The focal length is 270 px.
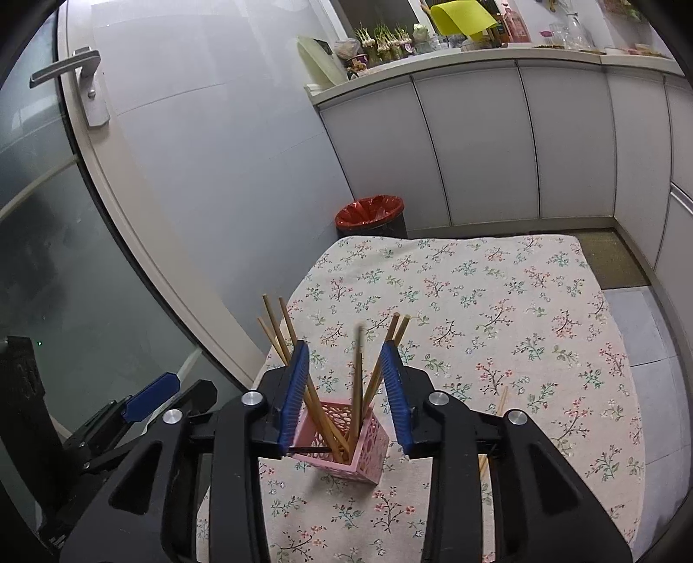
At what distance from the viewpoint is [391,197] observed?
0.97 metres

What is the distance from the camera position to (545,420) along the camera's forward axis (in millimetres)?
220

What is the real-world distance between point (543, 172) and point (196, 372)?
1.18m

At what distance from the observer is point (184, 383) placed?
33.3 cm

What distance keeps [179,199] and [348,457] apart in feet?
1.78

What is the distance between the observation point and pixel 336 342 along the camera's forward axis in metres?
0.46

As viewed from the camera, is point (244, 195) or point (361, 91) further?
point (361, 91)

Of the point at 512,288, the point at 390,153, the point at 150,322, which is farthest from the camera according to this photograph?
the point at 390,153

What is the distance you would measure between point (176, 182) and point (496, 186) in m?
1.03

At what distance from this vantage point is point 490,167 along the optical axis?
2.691ft

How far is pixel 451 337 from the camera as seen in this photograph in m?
0.38

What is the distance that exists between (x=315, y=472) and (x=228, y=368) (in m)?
0.23

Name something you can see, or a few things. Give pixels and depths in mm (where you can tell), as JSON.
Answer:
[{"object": "holder", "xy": [342, 438], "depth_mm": 260}, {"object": "loose chopstick", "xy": [502, 400], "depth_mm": 270}, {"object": "table", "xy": [498, 303], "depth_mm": 386}, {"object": "blurred chopstick", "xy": [357, 381], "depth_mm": 198}, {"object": "glass door", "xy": [65, 260]}]

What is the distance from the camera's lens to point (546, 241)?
438 millimetres

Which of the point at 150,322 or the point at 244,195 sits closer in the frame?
the point at 150,322

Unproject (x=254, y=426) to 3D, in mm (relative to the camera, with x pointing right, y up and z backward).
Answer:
(-28, -44, -71)

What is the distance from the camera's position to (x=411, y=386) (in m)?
0.09

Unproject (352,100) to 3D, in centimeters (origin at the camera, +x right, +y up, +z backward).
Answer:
(2.2, 68.4, -83.5)
